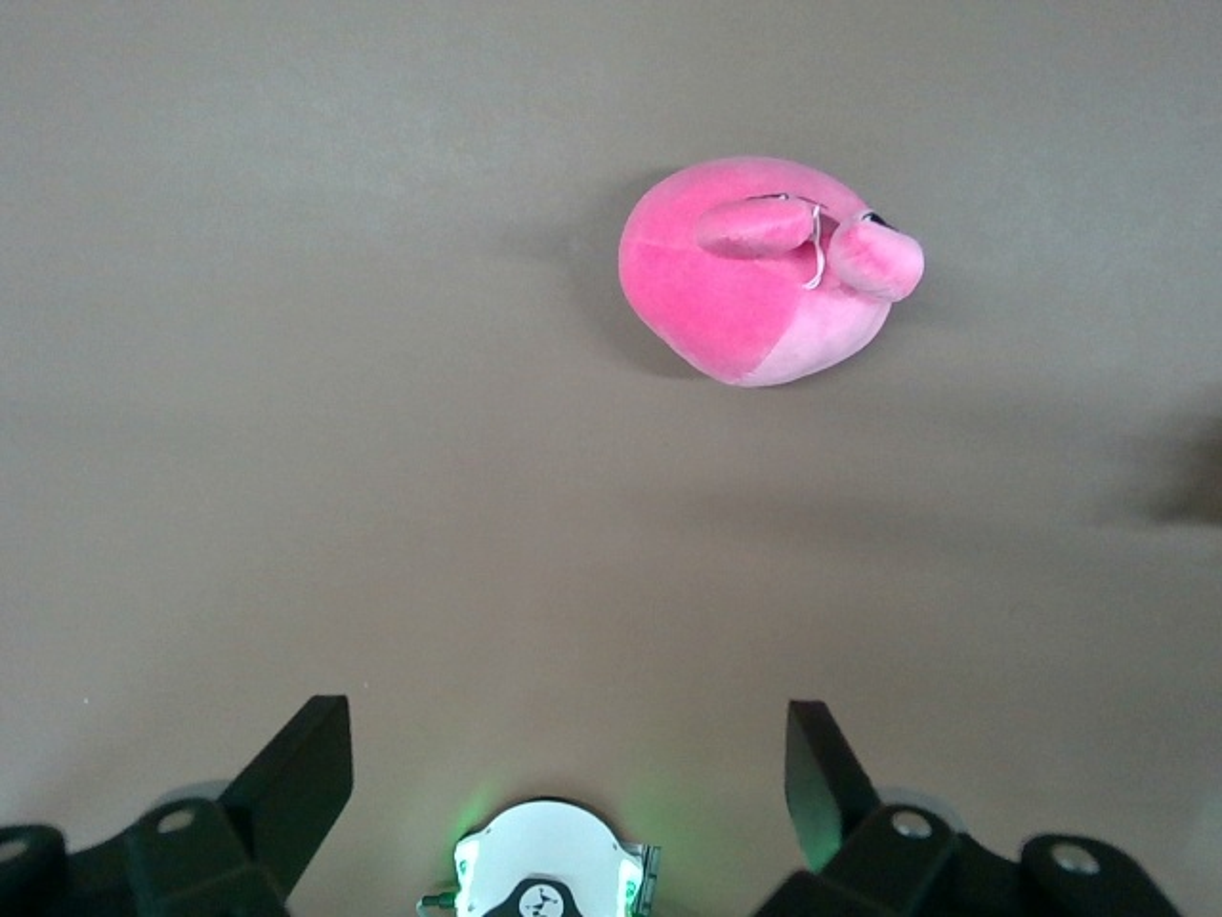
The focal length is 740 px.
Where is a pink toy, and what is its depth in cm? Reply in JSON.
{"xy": [757, 266], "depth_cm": 42.0}
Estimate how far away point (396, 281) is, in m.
0.56
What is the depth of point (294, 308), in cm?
57.0
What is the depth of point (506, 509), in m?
0.61
